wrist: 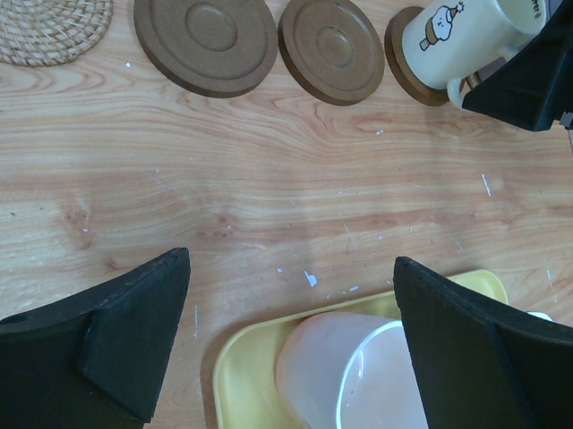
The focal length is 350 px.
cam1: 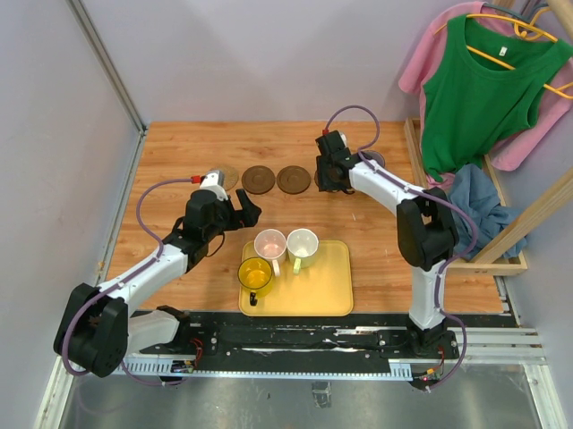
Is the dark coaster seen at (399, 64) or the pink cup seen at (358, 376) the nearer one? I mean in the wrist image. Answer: The pink cup.
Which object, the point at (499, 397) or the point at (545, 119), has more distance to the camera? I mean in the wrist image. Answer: The point at (545, 119).
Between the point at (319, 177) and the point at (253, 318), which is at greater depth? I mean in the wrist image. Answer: The point at (319, 177).
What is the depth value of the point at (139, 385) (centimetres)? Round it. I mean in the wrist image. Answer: 10 centimetres.
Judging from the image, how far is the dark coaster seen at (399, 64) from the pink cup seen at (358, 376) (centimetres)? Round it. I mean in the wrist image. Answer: 30 centimetres.
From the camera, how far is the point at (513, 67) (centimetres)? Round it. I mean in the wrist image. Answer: 26 centimetres.
